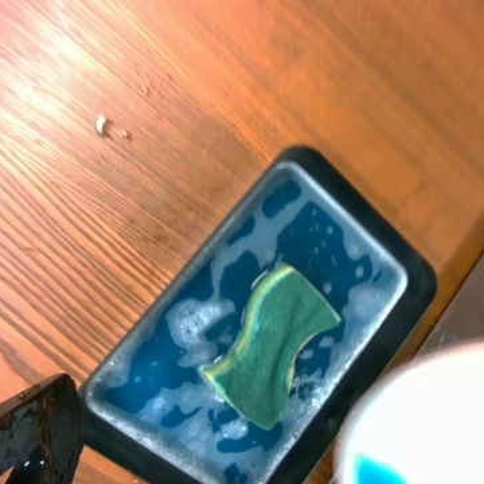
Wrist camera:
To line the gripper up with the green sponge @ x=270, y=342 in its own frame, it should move 2.4 cm left and 16.6 cm down.
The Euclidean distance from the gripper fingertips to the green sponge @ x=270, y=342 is 28.1 cm.
